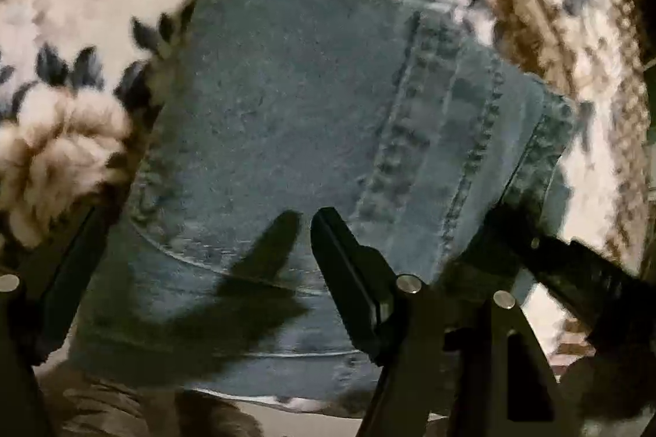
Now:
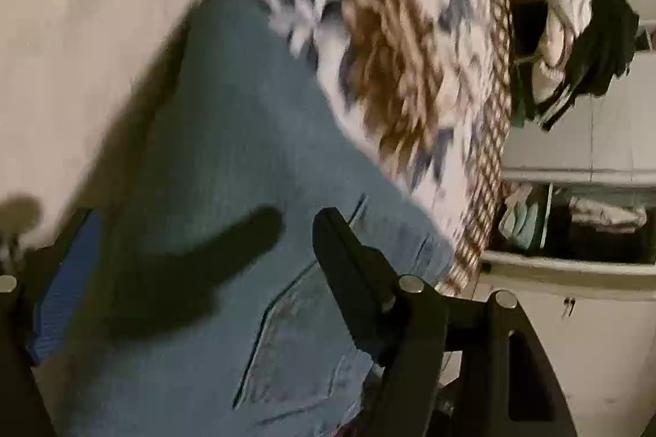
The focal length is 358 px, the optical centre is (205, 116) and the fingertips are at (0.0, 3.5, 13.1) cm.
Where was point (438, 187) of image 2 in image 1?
[587, 158]
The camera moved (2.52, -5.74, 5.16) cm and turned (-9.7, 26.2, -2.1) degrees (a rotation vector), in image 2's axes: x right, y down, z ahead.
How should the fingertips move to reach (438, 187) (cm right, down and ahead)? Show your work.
Match in image 1: (587, 158)
Lens distortion: too large to triangulate
Estimated depth ≈ 26.9 cm
Right of the camera ≈ 21.1 cm
Down from the camera ≈ 6.4 cm
From the fingertips = (right, down, depth) - fingertips = (21.1, 6.4, 26.9) - (0.0, 3.5, 13.1) = (21.1, 2.9, 13.8) cm
Between the fingers? no
